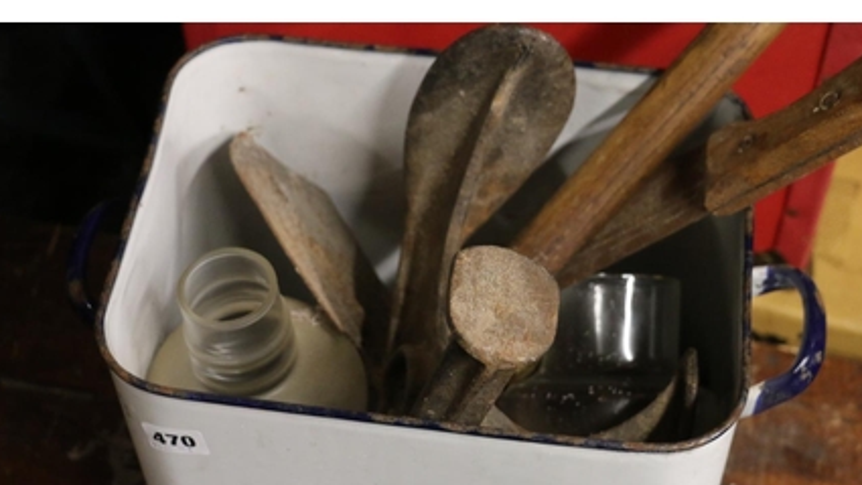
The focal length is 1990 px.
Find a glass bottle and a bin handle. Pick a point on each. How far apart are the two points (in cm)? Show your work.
Glass bottle: at (256, 339), depth ≈ 99.8 cm
Bin handle: at (806, 348), depth ≈ 99.5 cm
Difference in the image plane ≈ 27.5 cm
Depth difference = 99.8 - 99.5 = 0.3 cm
Straight-line distance = √(difference in the image plane² + depth difference²) = √(27.5² + 0.3²) = 27.5 cm
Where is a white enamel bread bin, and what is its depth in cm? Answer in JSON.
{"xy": [408, 483], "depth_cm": 94.3}
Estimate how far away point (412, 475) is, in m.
0.94
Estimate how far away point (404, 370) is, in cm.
103.6
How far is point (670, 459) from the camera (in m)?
0.91
